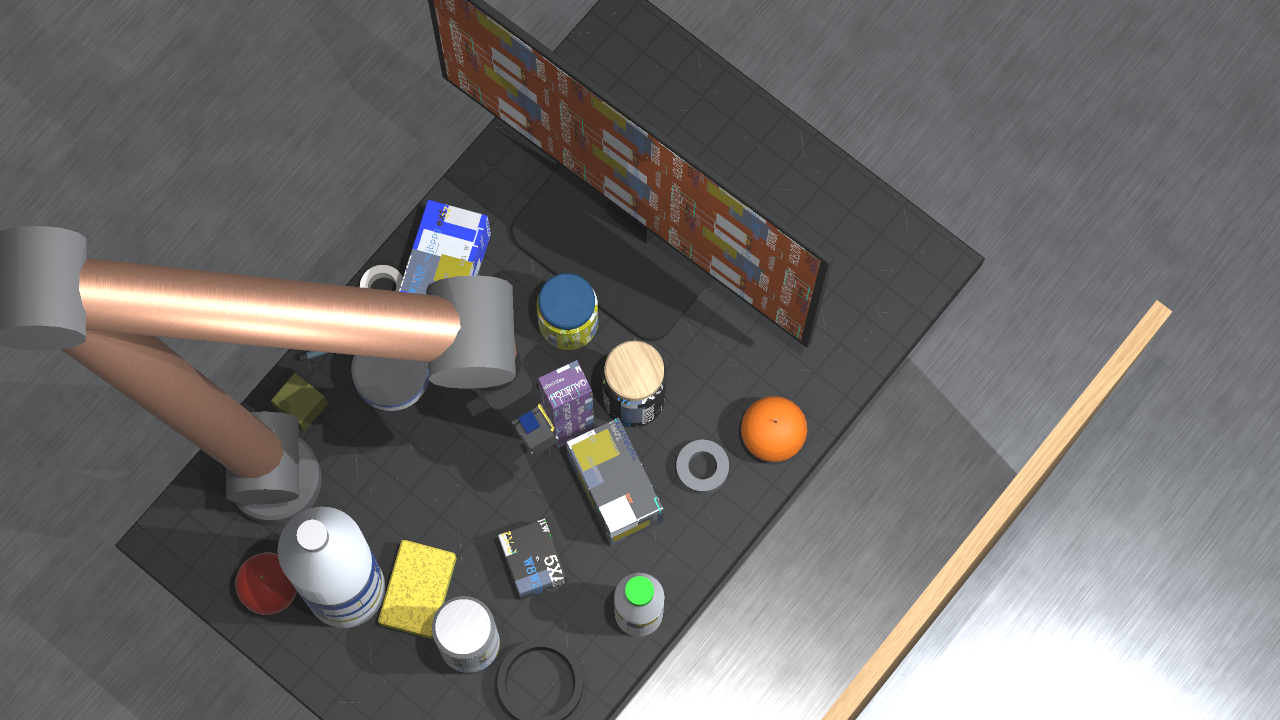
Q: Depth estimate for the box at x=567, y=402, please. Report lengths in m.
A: 2.70 m
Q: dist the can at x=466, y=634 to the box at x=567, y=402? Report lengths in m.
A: 0.26 m
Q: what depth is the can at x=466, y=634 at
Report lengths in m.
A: 2.70 m
